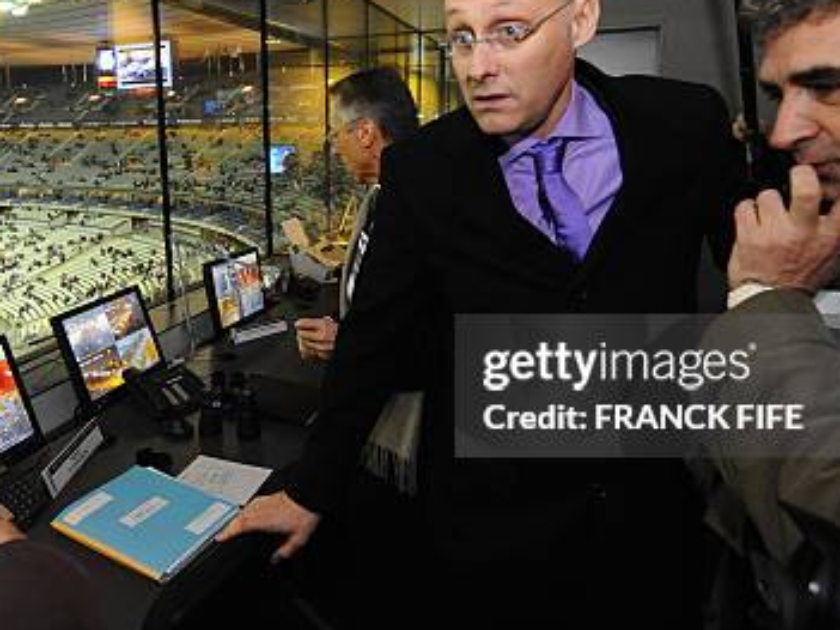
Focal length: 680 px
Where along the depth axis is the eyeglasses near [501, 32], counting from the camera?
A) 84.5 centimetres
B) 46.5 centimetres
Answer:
A) 84.5 centimetres
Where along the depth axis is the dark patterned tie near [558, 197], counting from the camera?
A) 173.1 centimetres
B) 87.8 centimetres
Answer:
B) 87.8 centimetres
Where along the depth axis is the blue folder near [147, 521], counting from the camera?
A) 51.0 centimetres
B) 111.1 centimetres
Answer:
B) 111.1 centimetres
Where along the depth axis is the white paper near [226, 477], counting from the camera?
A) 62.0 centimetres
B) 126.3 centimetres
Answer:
B) 126.3 centimetres
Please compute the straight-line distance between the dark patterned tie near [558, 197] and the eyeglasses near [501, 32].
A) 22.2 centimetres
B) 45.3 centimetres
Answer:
A) 22.2 centimetres
